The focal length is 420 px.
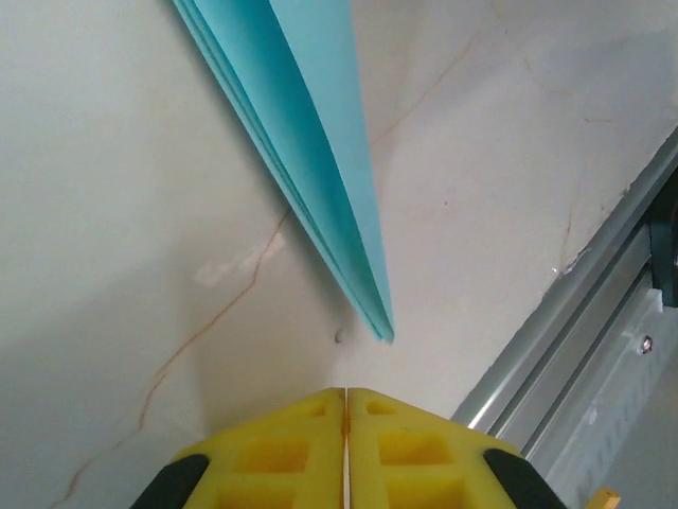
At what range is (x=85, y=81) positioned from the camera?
5.9cm

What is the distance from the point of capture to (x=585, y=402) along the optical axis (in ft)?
0.63

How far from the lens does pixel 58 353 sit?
0.207ft

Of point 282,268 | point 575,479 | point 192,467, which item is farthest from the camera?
point 575,479

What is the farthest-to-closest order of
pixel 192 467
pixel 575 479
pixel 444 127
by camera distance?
pixel 575 479
pixel 444 127
pixel 192 467

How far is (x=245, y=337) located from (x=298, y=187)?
1.22 inches

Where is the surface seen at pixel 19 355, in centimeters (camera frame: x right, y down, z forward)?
(-4.7, 1.5, 6.0)

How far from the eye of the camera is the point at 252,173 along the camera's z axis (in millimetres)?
77

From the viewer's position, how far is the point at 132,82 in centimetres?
6.3

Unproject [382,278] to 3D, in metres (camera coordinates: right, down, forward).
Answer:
(0.009, 0.005, 0.087)

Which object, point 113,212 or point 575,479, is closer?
point 113,212

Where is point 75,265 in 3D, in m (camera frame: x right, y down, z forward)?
(-0.040, 0.002, 0.062)

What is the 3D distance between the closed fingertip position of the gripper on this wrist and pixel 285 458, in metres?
0.03

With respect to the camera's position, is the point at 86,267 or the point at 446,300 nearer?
the point at 86,267

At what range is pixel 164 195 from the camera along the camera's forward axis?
68 mm

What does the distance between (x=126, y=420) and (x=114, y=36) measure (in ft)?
0.20

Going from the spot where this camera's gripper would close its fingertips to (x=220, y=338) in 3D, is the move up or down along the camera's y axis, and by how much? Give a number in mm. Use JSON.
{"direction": "up", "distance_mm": 19}

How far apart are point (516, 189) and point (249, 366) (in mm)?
97

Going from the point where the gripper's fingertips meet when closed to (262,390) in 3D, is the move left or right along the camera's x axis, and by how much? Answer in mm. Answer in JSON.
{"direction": "left", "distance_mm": 18}

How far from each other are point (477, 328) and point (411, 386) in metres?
0.03

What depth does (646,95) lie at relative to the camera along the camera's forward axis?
0.18 metres

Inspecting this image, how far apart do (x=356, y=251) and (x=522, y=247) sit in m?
0.08

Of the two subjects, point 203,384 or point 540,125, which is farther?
point 540,125

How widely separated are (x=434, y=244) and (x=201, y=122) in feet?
0.22

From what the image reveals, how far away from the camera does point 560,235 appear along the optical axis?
15.2 centimetres

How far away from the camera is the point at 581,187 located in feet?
0.51

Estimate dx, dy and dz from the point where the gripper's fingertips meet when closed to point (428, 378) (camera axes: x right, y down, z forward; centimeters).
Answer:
(2.4, 0.1, 2.6)
